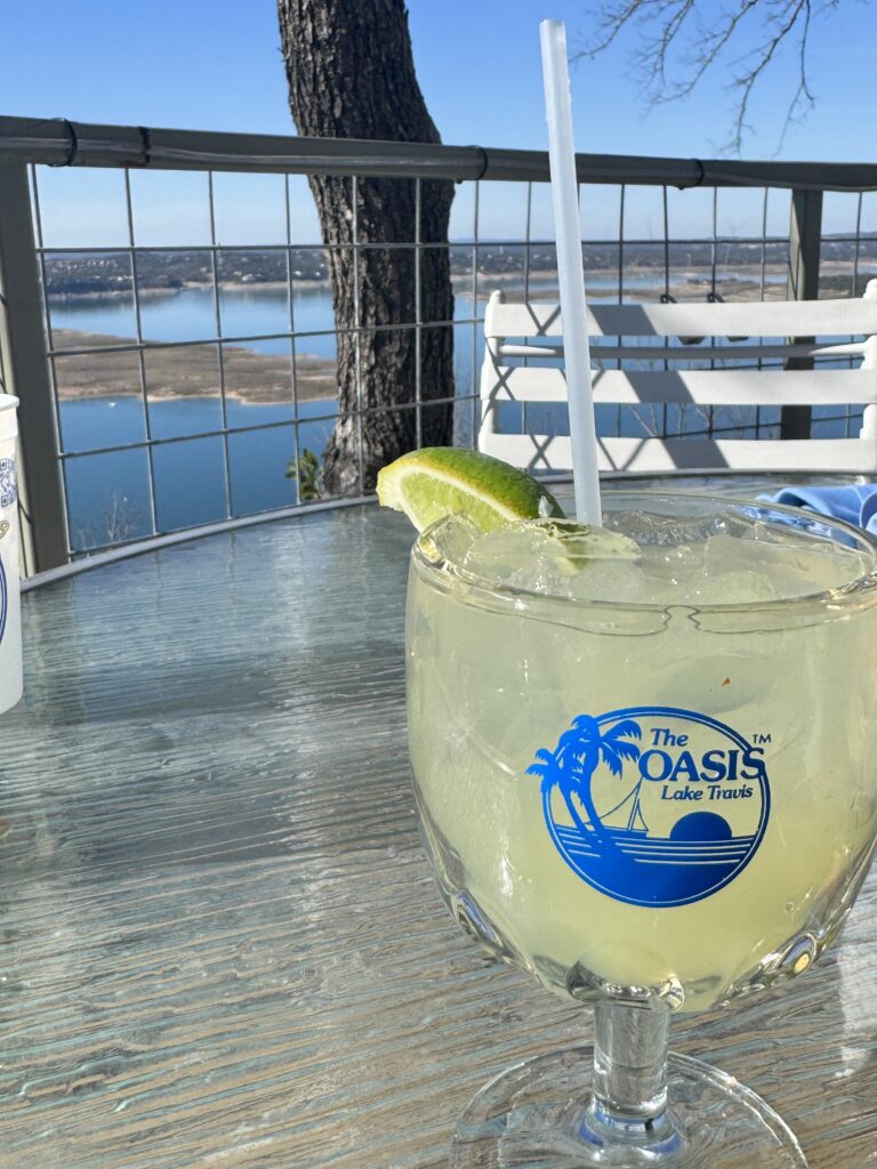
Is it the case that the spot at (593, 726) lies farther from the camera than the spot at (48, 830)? No
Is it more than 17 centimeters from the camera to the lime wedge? Yes
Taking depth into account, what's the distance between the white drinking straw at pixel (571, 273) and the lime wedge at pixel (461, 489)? 5.6 centimeters
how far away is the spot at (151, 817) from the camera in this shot 44.0 centimeters
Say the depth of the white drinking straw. 39.2 centimeters
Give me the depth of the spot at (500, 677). 36.7 centimeters
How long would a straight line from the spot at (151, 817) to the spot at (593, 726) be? 13.6 centimeters
